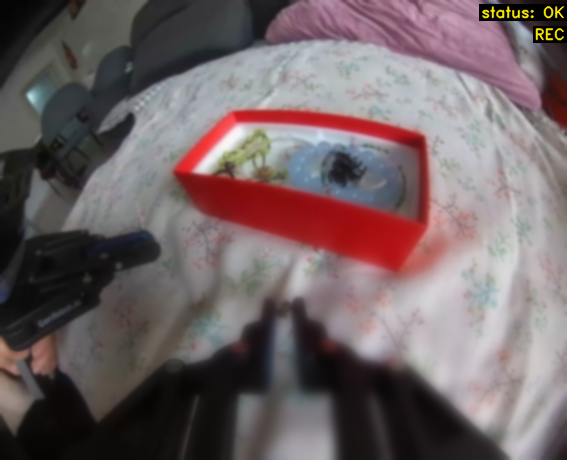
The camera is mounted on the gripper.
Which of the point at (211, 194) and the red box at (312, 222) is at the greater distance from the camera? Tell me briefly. The point at (211, 194), I'd say.
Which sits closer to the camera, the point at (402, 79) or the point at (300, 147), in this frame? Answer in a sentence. It looks like the point at (300, 147) is nearer.
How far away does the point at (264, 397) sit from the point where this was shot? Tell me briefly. Estimated at 0.119 m.
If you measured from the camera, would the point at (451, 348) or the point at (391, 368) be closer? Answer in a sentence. The point at (391, 368) is closer to the camera.
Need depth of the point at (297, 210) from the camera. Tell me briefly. Around 0.128 m.
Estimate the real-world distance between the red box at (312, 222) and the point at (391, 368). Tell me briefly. Around 0.094 m.
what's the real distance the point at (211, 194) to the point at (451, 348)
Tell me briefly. Looks like 0.206 m.
